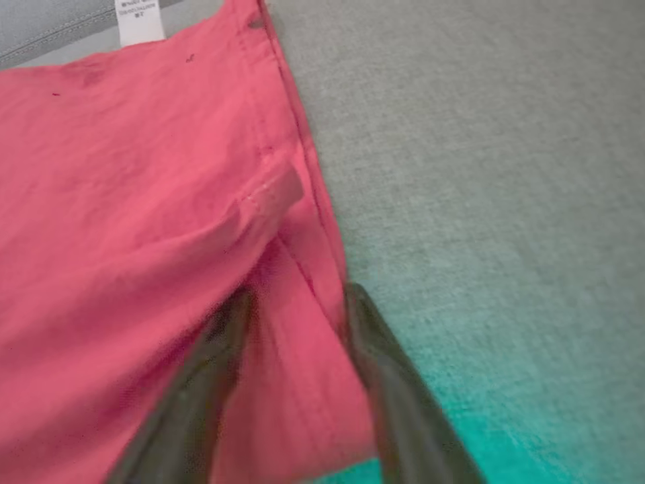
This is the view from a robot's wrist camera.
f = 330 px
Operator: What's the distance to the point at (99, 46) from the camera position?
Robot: 21.3cm
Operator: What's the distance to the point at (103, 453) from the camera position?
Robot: 7.8cm
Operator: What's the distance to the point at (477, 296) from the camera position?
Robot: 9.9cm
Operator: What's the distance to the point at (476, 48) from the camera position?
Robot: 15.4cm
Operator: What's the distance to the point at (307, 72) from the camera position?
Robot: 15.8cm
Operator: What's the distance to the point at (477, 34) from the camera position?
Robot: 16.0cm
